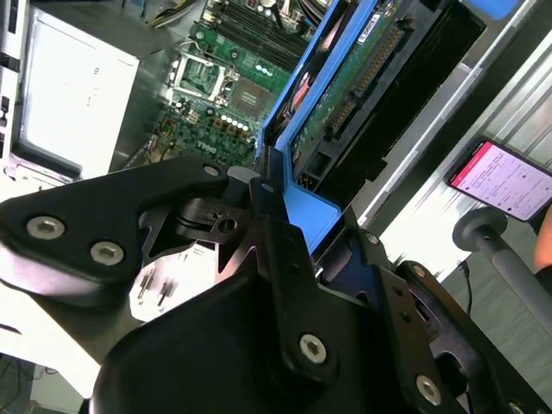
**What's the front-to-back distance from pixel column 464, row 347 to pixel column 446, row 116, relative to the camera? (Unit: metres) Round it. Reply in plain English.**
From the camera, pixel column 446, row 116 is more distant than pixel column 464, row 347 by 0.18 meters.

**For this image, is pixel column 295, row 211 less than 0.2 meters away from the camera? (Y/N)**
Y.

**What depth does the camera see pixel column 23, row 233 at? (Unit: metres) Round it. Reply in plain English.**
The distance between the lens and pixel column 23, row 233 is 0.06 meters.

**If you stretched a string from pixel column 522, row 84 straight to pixel column 23, row 233, how long would it be? (Unit: metres) Round it. Reply in plain English.**
Pixel column 522, row 84 and pixel column 23, row 233 sit about 0.53 meters from each other.

